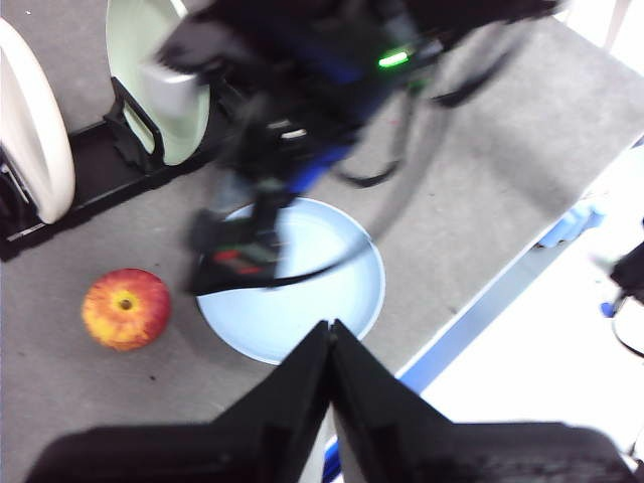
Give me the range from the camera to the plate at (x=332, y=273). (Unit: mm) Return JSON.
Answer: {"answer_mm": 508}
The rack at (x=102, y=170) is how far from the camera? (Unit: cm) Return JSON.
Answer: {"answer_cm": 54.1}
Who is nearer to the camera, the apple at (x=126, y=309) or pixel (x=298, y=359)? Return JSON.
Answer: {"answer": "pixel (x=298, y=359)"}
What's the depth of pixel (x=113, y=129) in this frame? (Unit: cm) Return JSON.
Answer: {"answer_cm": 55.3}
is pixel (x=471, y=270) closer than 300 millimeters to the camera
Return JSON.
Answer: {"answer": false}
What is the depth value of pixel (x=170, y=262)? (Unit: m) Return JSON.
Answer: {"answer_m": 0.497}
